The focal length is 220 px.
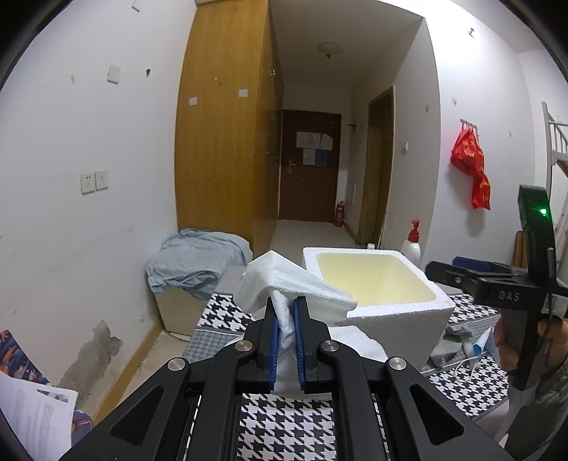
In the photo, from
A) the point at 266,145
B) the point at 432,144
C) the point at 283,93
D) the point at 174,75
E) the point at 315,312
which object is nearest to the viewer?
the point at 315,312

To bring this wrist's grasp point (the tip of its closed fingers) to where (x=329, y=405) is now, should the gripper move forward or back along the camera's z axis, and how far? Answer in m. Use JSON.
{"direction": "forward", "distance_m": 0.109}

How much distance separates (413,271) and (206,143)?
1.446 m

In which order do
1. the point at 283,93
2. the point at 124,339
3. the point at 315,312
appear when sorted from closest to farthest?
the point at 315,312
the point at 124,339
the point at 283,93

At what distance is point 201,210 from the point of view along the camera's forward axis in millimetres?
1472

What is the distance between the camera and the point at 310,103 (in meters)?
3.316

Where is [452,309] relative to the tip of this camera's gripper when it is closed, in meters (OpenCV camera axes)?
(0.193, 0.038, 0.061)

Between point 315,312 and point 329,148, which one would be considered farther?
point 329,148

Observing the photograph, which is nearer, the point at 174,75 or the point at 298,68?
the point at 174,75

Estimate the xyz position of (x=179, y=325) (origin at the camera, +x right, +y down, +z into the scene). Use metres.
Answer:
(-0.675, 0.499, 1.201)

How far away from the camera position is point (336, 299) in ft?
0.417

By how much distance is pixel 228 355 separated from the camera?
0.069 metres

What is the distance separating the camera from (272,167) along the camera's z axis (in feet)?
8.702

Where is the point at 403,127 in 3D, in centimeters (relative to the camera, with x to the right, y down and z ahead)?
(110.3, -112.1, 160.7)

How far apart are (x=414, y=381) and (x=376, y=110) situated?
3079 mm

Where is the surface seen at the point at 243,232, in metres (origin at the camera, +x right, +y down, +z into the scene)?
(-0.300, -0.097, 1.523)

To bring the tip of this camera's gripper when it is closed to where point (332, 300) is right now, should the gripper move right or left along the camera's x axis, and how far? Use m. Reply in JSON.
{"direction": "right", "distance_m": 0.028}

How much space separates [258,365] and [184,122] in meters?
1.637

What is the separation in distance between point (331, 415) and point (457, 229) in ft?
5.637

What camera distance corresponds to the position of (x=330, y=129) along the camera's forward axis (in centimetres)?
347.6

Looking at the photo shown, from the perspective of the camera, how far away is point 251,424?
208 mm

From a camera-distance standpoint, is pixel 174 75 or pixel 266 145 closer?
pixel 174 75

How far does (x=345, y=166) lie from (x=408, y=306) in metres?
3.949

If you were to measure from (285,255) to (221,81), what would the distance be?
1.961 metres

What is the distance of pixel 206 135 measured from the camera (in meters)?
1.271

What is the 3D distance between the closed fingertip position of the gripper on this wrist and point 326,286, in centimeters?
2.7

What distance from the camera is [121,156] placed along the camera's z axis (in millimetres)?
792
